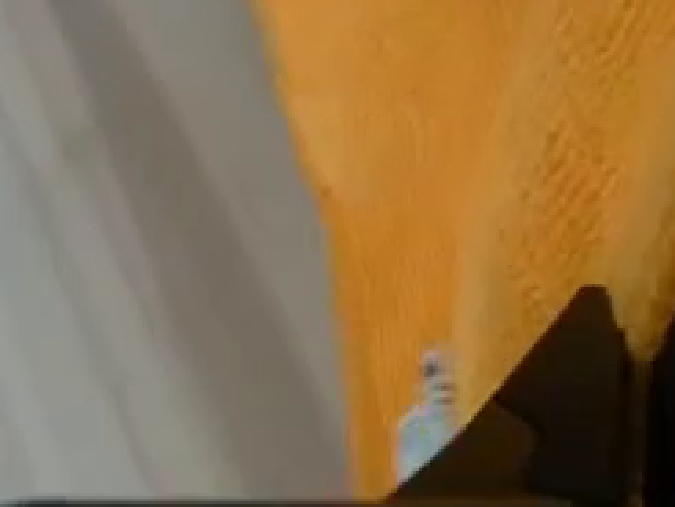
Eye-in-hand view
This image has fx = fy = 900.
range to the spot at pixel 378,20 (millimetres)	164
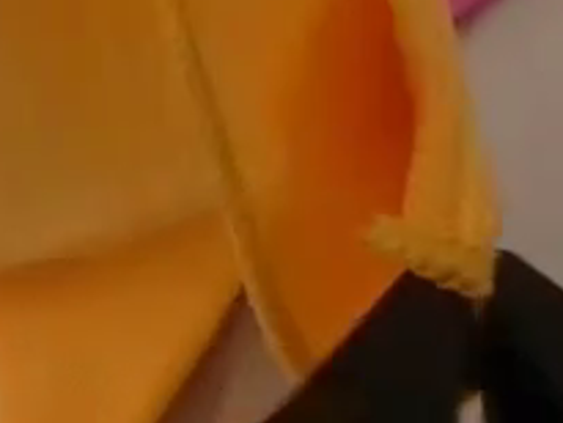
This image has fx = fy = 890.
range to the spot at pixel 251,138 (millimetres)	119
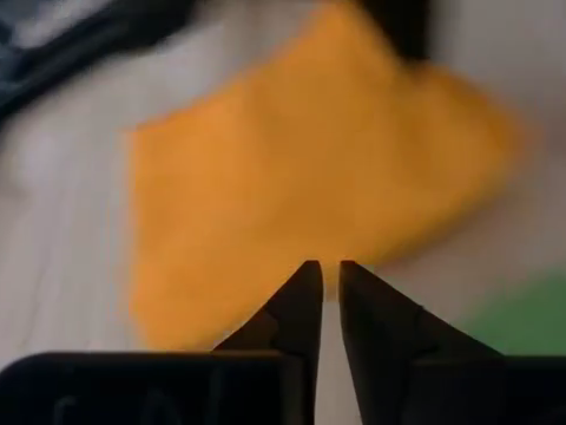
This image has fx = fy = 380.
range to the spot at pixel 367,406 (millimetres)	79
